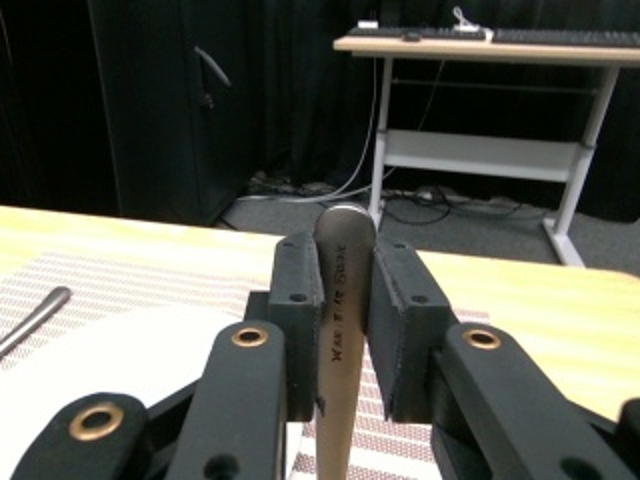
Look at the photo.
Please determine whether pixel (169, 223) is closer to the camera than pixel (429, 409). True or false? false
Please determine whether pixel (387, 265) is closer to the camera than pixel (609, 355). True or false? true
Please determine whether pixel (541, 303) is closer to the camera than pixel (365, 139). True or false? true
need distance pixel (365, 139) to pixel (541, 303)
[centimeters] Approximately 165.6 centimetres.
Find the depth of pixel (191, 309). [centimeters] I'd say 34.2 centimetres.
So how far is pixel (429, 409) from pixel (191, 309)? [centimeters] 29.1 centimetres or so.
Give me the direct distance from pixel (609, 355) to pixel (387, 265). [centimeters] About 32.7 centimetres apart.
